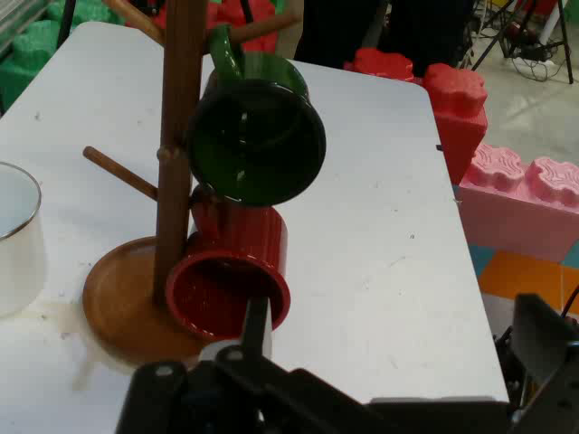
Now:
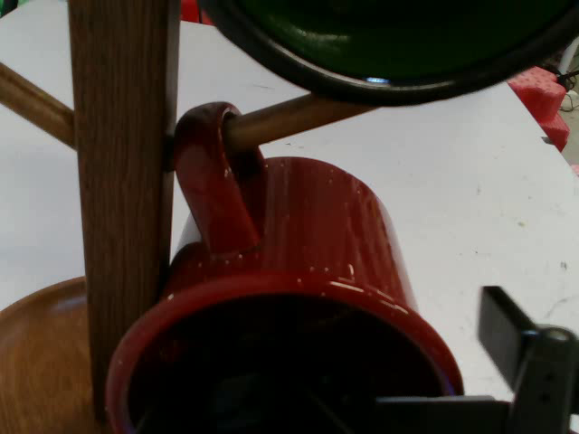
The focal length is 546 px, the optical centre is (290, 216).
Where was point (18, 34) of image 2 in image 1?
[77, 58]
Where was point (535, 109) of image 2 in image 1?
[461, 108]
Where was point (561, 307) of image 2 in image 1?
[400, 262]
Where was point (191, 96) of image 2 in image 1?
hidden
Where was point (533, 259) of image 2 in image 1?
[395, 233]
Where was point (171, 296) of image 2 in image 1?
[189, 255]
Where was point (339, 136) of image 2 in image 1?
hidden
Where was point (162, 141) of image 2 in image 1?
[187, 202]
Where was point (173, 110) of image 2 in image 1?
[191, 190]
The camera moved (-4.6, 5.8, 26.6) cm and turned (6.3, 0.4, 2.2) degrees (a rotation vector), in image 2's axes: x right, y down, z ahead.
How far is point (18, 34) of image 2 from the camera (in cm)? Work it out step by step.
In image 1: (77, 58)
Lens distortion: small
Corrected for the turn = (77, 58) rotated by (-6.3, -0.4, -2.2) degrees = (73, 129)
Shift in y = 129 - 34 = 95 px
Pixels from centre = 129 - 216 = -87 px
Depth = (focal length * move down - pixels from centre * move ahead) / shift = (546 * 5.8 - (-87) * 26.6) / 95 = (3166.8 - (-2314.2)) / 95 = 5481 / 95 = 57.7 cm
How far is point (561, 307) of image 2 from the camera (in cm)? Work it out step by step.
In image 1: (400, 262)
Lens distortion: small
Corrected for the turn = (400, 262) rotated by (-6.3, -0.4, -2.2) degrees = (401, 319)
Shift in x = 401 - 561 = -160 px
Pixels from centre = 401 - 290 = 111 px
Depth = (focal length * move right - pixels from centre * move ahead) / shift = (546 * (-4.6) - 111 * 26.6) / (-160) = (-2511.6 - 2952.6) / (-160) = -5464.2 / (-160) = 34.2 cm
